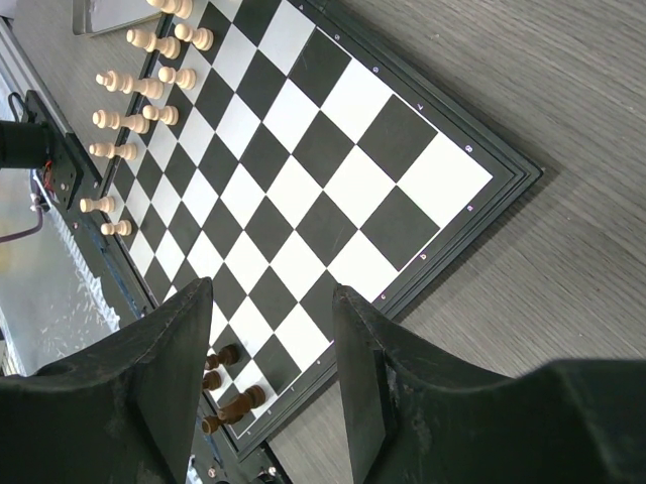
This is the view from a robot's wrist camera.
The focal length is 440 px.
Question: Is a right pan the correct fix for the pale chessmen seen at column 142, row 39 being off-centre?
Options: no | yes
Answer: no

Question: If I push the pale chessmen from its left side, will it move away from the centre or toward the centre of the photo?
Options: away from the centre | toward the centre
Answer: toward the centre

